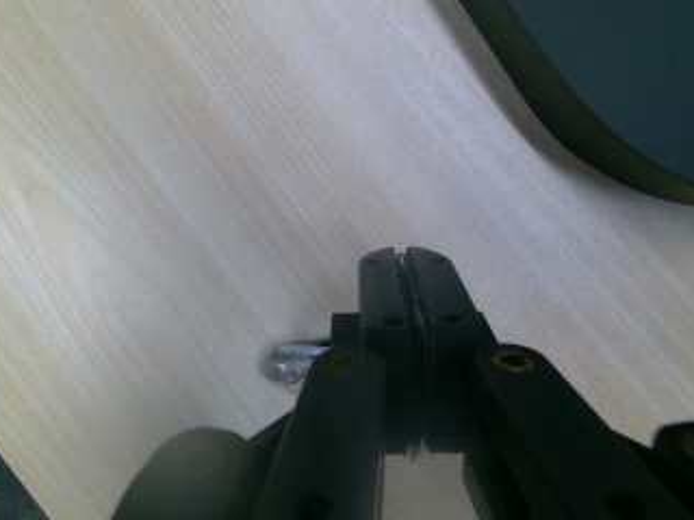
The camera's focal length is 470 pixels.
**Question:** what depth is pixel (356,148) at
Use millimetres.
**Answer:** About 150 millimetres from the camera.

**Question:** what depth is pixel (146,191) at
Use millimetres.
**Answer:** About 159 millimetres from the camera.

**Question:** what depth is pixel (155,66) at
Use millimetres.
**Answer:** About 155 millimetres from the camera.

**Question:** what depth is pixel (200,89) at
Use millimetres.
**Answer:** About 154 millimetres from the camera.

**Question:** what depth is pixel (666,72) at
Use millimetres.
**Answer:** About 138 millimetres from the camera.

